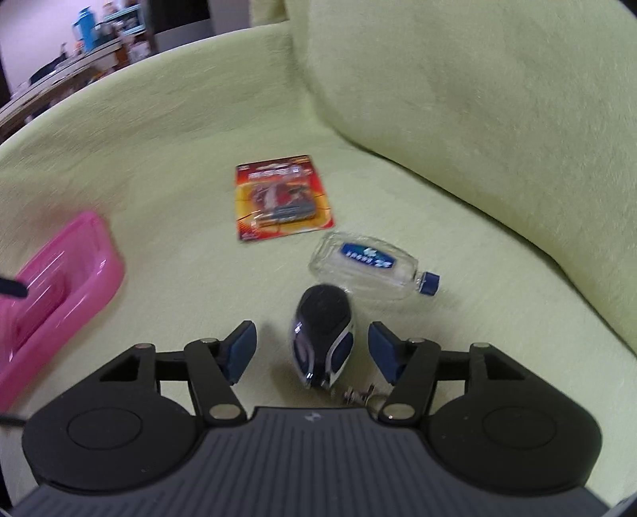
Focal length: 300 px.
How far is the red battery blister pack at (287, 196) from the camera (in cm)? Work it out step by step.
True size ≈ 8.3 cm
Edges: (234, 204), (324, 191)
Apparent size = √((324 − 234)² + (204 − 191)²) = 91 px
Depth = focal length × true size ÷ apparent size = 300 × 8.3 ÷ 91 = 27.4 cm
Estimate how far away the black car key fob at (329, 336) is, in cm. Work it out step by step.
True size ≈ 2.8 cm
Edges: (291, 336), (353, 336)
Apparent size = 353 − 291 = 62 px
Depth = focal length × true size ÷ apparent size = 300 × 2.8 ÷ 62 = 13.5 cm
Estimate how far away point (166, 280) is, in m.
0.214
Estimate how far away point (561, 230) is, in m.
0.156
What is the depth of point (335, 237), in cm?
20.9
